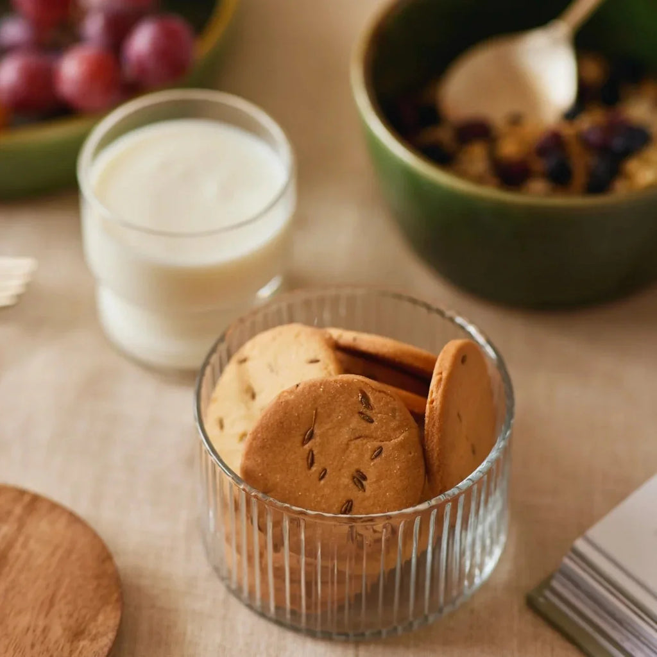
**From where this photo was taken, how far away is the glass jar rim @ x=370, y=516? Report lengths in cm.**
45.2 cm, roughly.

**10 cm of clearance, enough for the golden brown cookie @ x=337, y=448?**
Yes.

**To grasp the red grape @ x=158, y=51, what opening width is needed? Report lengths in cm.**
I'd put it at 2.8 cm.

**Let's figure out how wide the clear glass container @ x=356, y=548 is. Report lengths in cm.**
That'd be about 9.9 cm.

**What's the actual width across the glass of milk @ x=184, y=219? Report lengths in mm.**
Looks like 80 mm.

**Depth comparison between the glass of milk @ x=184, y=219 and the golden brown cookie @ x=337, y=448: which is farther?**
the glass of milk

